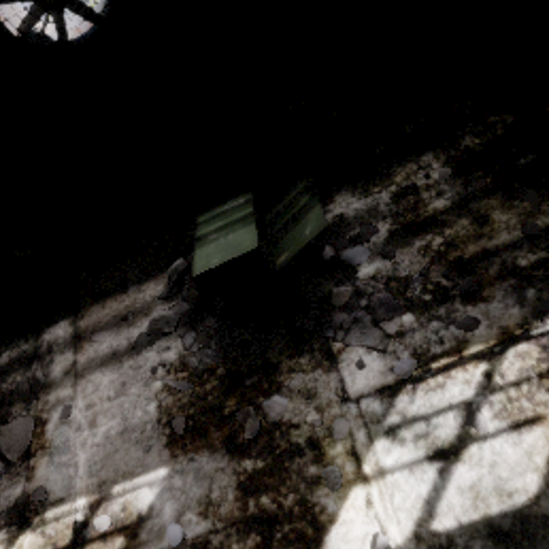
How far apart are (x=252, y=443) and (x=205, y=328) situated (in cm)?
140

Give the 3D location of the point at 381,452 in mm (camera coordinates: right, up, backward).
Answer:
(793, -1359, -6031)

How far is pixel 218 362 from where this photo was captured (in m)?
7.13

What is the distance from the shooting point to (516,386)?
5.94m

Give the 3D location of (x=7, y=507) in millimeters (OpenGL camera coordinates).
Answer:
(-2752, -2322, -7099)

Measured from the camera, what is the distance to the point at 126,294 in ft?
26.9

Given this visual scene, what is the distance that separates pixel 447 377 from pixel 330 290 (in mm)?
1425

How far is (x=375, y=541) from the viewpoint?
18.6ft

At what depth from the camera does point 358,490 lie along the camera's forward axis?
5932mm

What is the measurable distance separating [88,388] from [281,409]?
2.33 m

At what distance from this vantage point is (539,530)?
5349mm

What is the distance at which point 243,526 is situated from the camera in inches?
240

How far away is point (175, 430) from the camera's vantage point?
22.5 feet

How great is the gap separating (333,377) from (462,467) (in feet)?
4.25

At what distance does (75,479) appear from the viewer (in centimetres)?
698

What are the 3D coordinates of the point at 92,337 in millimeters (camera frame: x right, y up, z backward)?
(-2170, -711, -8010)
